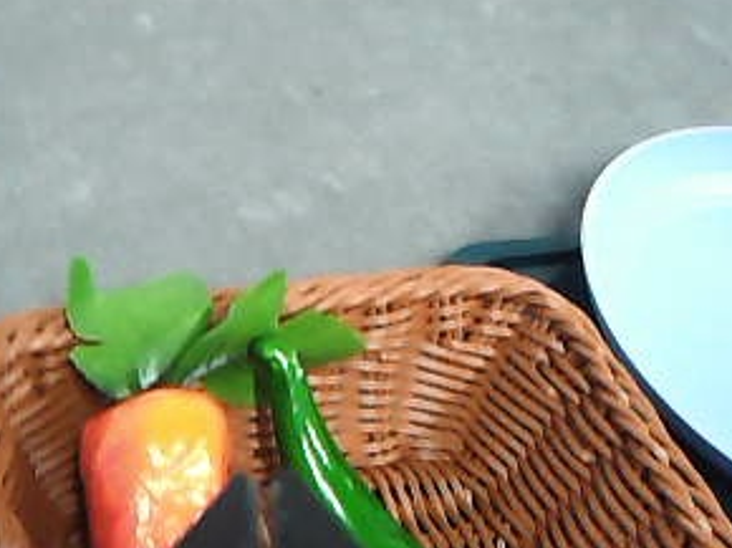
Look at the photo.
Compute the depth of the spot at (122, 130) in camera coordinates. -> 475 millimetres or so.
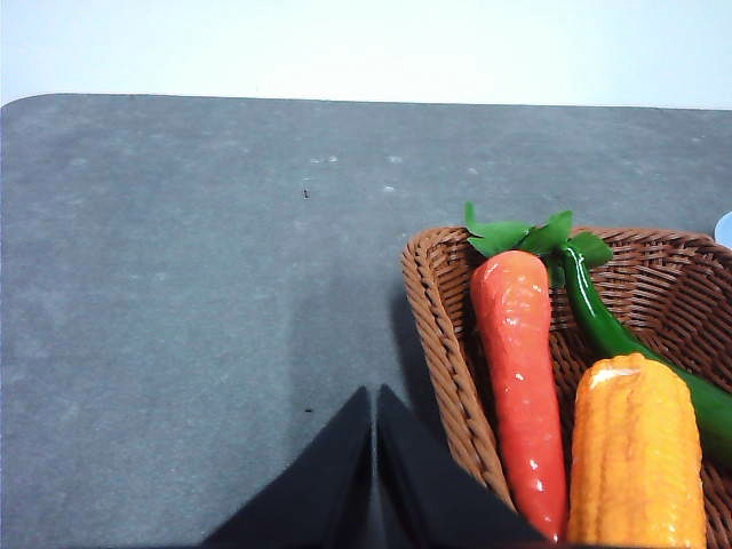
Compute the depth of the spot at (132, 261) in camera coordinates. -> 366 millimetres or so.
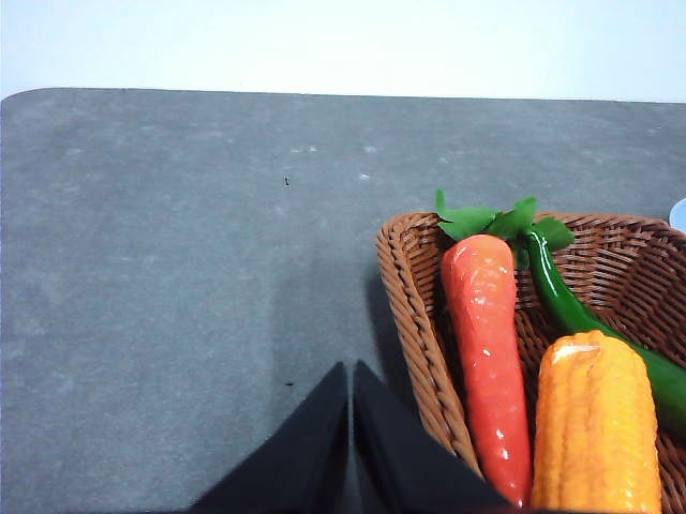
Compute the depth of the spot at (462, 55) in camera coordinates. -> 696 millimetres or so.
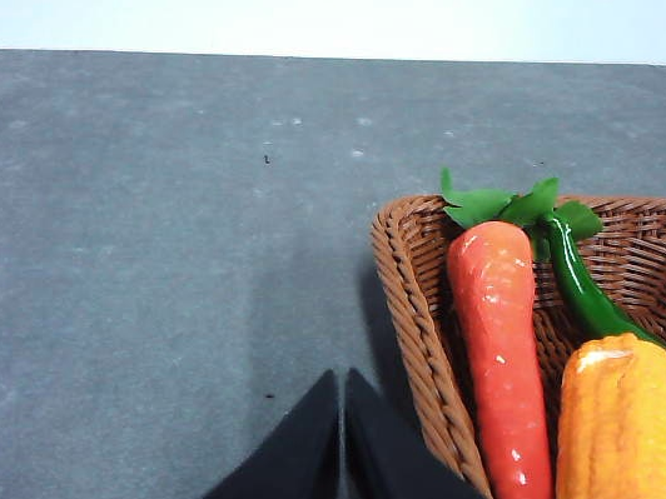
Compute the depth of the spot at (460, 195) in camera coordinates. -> 296 millimetres or so.
